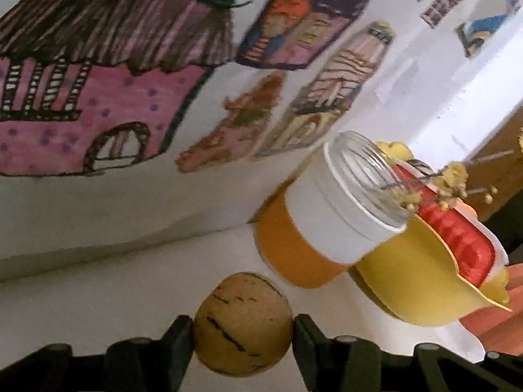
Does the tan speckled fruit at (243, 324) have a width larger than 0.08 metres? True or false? False
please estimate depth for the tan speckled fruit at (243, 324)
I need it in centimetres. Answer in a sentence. Relative to the camera, the tan speckled fruit at (243, 324) sits at a depth of 14.3 centimetres.
